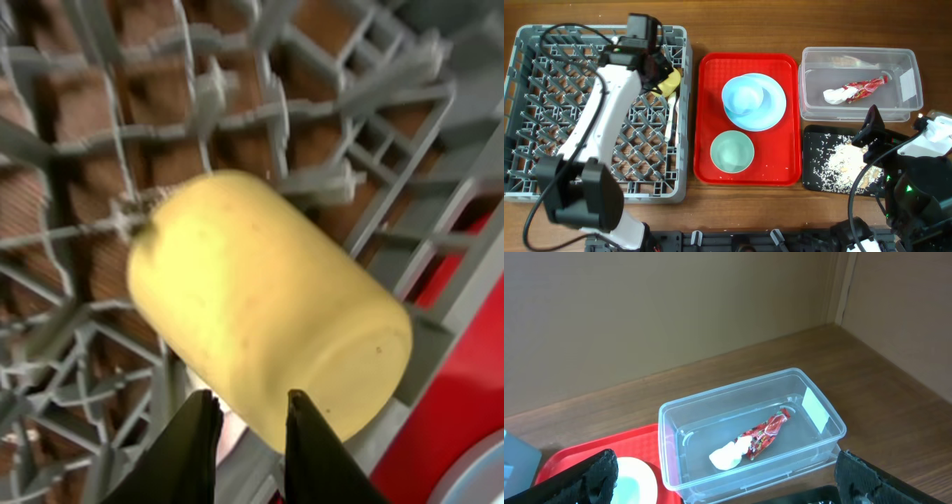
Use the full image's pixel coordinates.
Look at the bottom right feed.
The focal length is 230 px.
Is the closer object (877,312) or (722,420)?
(722,420)

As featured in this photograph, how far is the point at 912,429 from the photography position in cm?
46.7

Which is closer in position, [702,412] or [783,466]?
[783,466]

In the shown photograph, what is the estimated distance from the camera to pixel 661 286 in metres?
0.561

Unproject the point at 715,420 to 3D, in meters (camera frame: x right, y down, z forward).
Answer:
(-0.024, 0.102, 0.536)

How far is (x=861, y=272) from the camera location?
0.642m

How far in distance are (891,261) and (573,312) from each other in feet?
2.568

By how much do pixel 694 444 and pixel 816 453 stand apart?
0.835 feet

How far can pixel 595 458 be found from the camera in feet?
0.265

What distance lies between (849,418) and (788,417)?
0.449 ft

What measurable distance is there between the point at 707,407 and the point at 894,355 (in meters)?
0.523

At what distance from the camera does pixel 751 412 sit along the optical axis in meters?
0.544

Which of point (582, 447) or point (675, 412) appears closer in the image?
point (675, 412)

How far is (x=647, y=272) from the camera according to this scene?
531 millimetres

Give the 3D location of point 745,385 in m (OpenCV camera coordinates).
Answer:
(0.043, 0.019, 0.493)

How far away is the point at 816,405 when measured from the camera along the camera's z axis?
45.4cm

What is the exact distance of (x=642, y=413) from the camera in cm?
59.8
